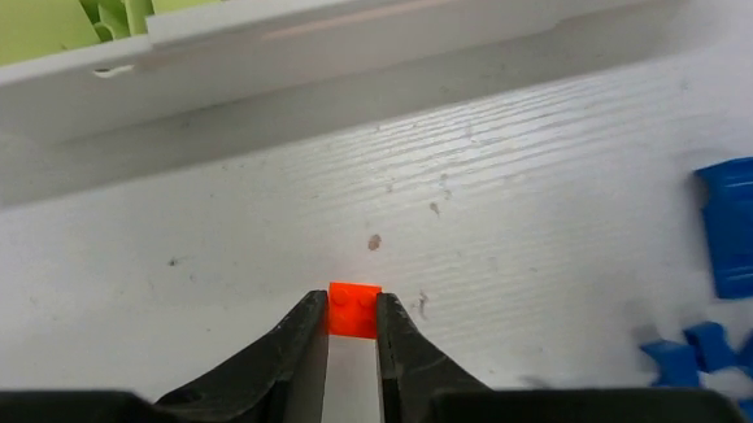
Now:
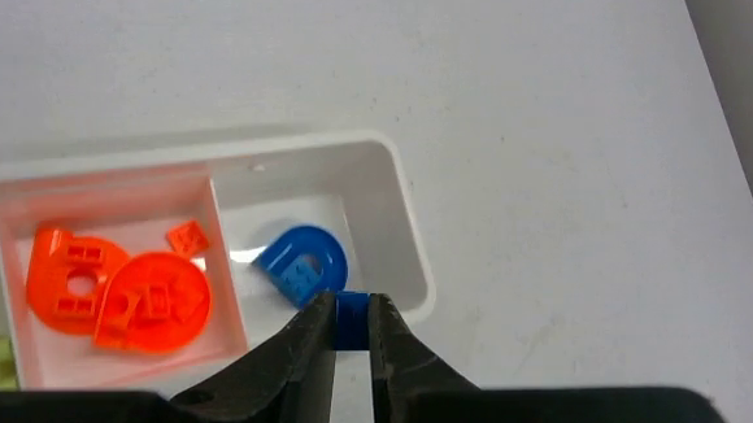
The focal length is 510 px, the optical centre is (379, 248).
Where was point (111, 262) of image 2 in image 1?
out of view
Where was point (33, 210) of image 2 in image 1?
out of view
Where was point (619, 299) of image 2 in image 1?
out of view
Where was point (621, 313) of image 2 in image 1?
out of view
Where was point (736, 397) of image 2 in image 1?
out of view
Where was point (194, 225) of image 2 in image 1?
out of view
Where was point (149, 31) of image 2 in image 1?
out of view
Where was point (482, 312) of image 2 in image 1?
out of view
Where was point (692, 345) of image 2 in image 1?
out of view
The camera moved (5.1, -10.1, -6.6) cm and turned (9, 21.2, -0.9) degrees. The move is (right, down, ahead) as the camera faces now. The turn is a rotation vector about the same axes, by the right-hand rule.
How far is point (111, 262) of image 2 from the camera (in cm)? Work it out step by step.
Match in image 1: out of view, so can't triangulate
Estimated depth ~ 23.5 cm
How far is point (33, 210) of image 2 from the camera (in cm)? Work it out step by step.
Match in image 1: out of view, so can't triangulate
Estimated depth ~ 21.5 cm
